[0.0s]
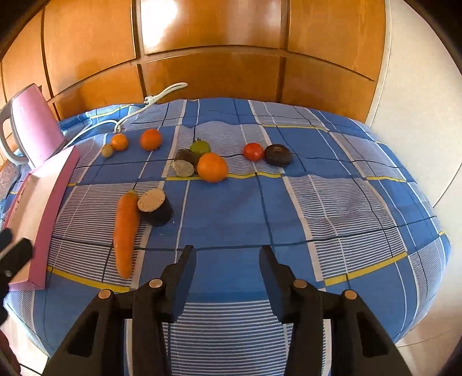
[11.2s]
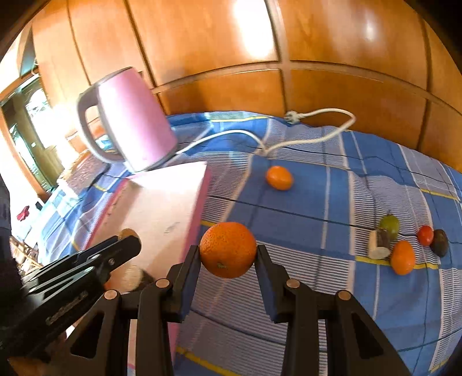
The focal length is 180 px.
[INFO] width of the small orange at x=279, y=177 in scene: 4 centimeters
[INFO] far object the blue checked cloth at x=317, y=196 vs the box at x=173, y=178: the box
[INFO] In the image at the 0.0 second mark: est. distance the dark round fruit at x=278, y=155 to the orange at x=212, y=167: 10 centimeters
